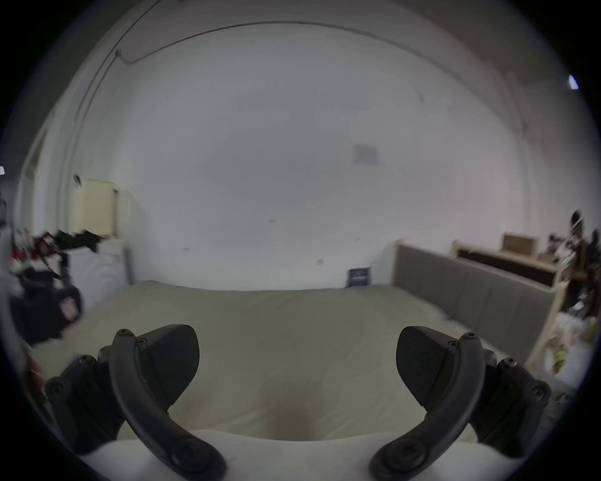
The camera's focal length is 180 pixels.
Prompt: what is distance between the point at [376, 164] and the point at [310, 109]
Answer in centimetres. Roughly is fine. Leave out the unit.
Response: 66

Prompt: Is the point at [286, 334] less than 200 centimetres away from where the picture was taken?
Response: Yes

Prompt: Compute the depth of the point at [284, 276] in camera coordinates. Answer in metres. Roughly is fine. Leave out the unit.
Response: 1.20

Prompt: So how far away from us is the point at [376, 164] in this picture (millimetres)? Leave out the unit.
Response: 1225

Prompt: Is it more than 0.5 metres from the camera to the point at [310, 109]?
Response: Yes

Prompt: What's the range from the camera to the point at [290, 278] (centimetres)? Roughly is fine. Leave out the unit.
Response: 121

